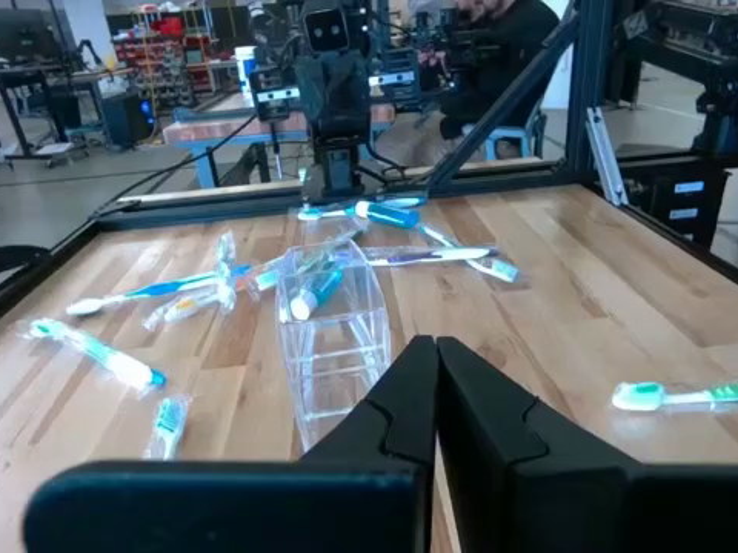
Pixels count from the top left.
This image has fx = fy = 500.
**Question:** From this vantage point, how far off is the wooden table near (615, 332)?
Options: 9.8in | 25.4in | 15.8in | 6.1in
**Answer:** 15.8in

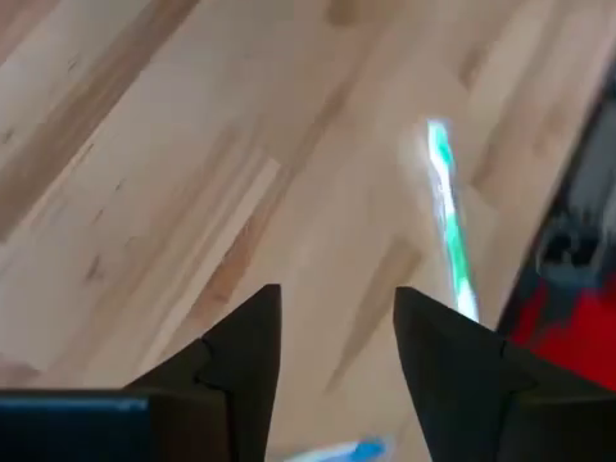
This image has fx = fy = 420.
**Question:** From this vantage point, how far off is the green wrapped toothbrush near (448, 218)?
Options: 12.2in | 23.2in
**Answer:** 12.2in

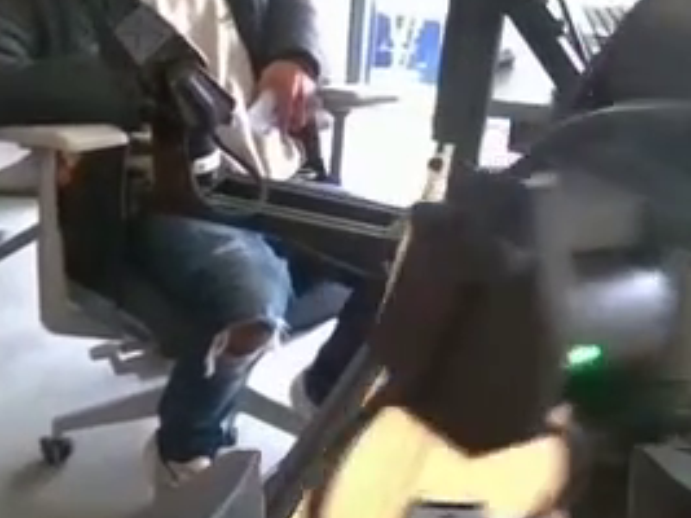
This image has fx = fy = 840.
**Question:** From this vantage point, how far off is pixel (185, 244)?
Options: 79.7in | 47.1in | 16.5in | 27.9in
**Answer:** 47.1in

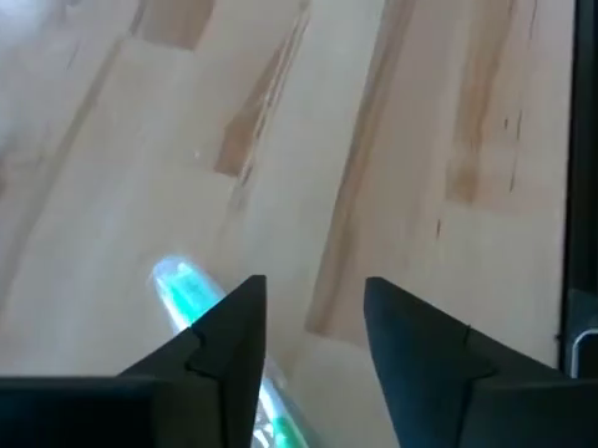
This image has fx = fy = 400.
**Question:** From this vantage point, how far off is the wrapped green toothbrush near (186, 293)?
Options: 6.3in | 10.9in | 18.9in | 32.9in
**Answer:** 6.3in

